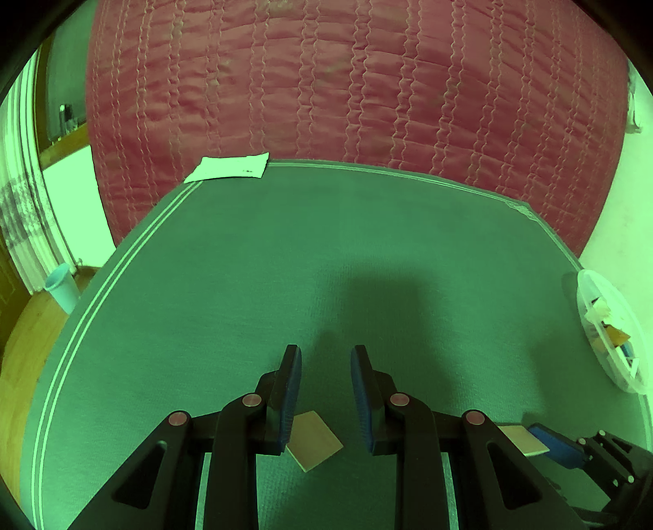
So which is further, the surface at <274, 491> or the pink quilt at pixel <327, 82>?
The more distant is the pink quilt at pixel <327, 82>.

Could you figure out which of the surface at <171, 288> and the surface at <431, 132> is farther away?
The surface at <431, 132> is the farther one.

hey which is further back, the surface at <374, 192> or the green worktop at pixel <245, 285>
Looks like the surface at <374, 192>.

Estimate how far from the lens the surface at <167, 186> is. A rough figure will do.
Around 49 cm.

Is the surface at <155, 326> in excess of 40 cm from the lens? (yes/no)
No.

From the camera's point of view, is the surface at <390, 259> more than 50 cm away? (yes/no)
No.

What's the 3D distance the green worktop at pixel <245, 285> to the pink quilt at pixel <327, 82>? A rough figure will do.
Straight line: 44 cm.

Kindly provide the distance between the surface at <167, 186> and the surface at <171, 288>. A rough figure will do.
Best guess: 46 cm.

